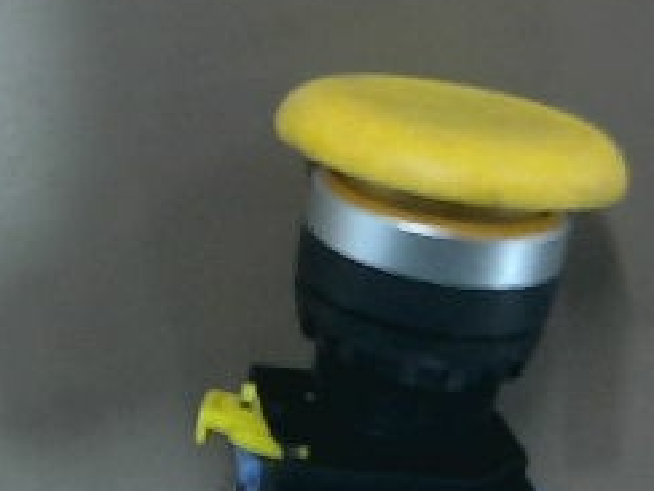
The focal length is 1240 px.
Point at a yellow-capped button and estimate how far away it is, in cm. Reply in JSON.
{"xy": [414, 135], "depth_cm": 13.0}
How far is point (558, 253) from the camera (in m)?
0.136
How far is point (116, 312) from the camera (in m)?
0.162
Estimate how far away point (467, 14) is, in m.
0.159
